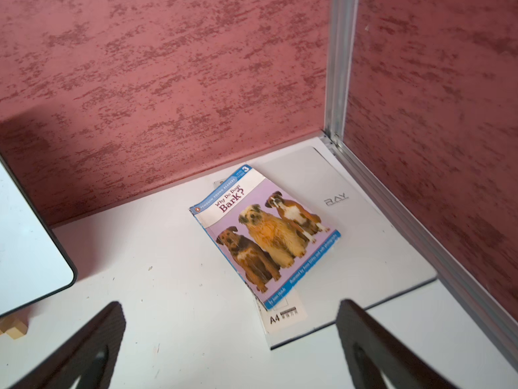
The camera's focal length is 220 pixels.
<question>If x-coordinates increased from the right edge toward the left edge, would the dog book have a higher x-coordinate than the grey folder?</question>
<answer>yes</answer>
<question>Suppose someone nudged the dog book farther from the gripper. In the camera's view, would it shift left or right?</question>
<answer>right</answer>
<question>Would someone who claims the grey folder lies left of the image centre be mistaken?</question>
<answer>yes</answer>
